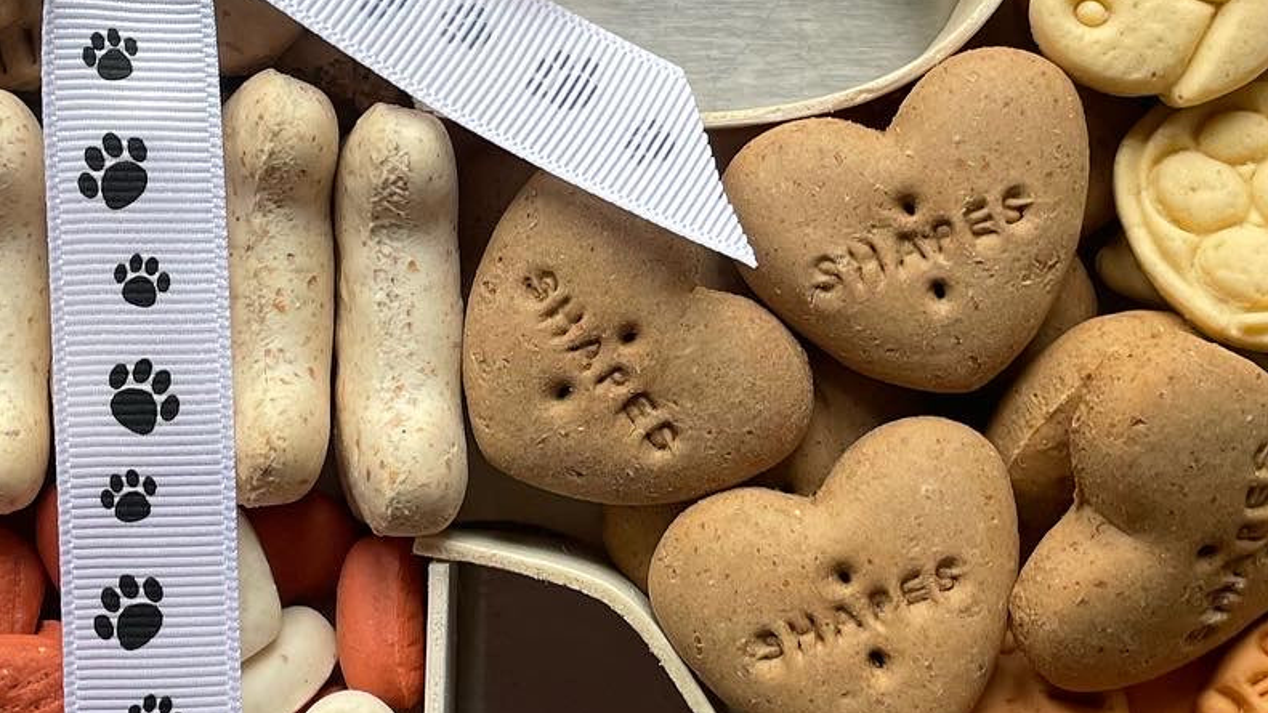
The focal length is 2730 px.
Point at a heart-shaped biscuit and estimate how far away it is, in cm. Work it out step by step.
Pixel: (852, 596)
Opposite edges: (694, 665), (1012, 523)
Apparent span = √((1012 - 694)² + (665 - 523)²) = 348 px
Physical span ≈ 4.7 cm
Distance = focal length × physical span / apparent span = 2730 × 4.7 / 348 = 36.9 cm
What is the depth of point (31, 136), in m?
0.368
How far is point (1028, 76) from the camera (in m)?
0.369
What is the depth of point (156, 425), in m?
0.363
